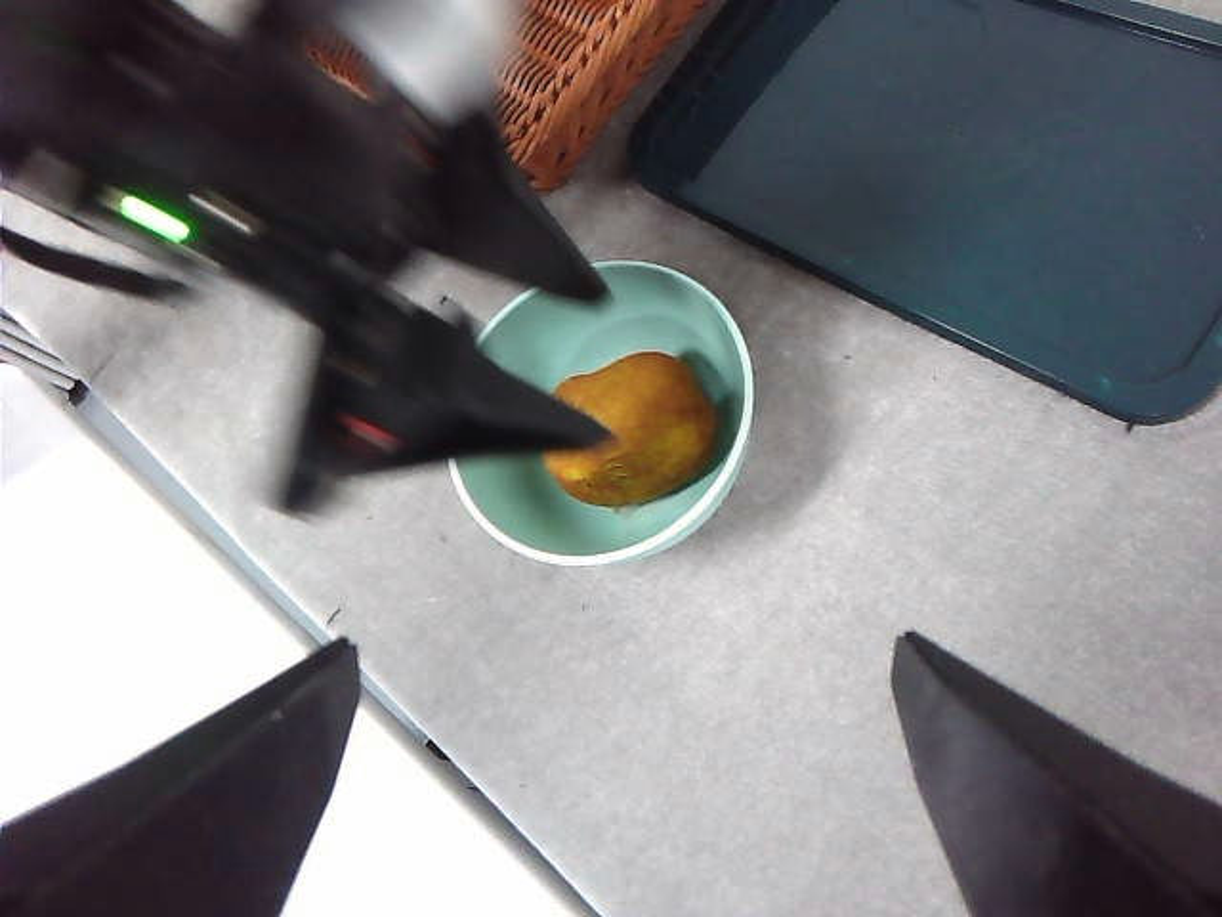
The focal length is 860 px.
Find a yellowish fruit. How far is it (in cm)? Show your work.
Pixel: (638, 423)
Edges: (544, 465), (710, 400)
Size in the image = sqrt((710 - 544)^2 + (465 - 400)^2) = 178 px
Real size ≈ 6.9 cm
Distance from the camera = focal length * real size / size in the image = 860 * 6.9 / 178 = 33.3 cm
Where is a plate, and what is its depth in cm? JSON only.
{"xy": [955, 172], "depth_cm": 35.9}
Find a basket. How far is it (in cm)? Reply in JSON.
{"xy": [573, 58], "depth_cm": 36.4}
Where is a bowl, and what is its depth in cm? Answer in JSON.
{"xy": [501, 526], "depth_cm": 32.3}
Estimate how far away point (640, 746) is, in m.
0.325
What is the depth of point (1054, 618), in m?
0.297
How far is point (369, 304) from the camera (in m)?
0.218
